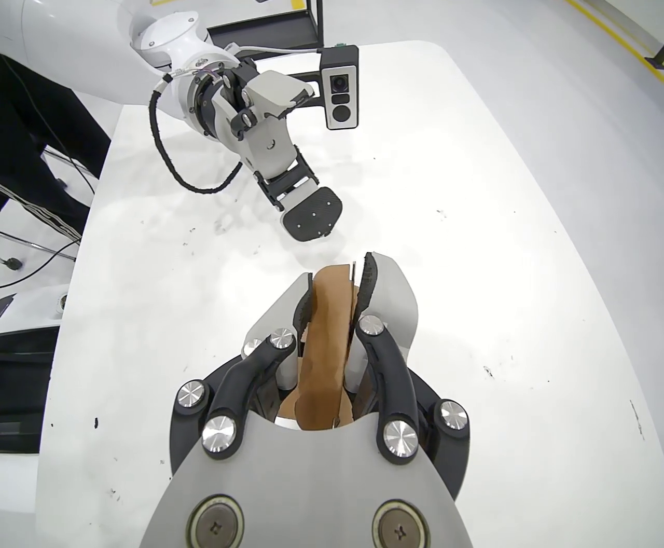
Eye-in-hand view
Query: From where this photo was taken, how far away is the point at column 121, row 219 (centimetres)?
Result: 32.4 centimetres
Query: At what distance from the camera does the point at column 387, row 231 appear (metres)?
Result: 0.287 metres
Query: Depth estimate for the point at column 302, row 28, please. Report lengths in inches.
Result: 38.8 inches
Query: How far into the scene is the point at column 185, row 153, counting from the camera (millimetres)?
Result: 364 millimetres
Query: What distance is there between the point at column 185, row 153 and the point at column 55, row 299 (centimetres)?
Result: 60.9 centimetres
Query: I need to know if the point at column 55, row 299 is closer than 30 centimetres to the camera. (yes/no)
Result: No
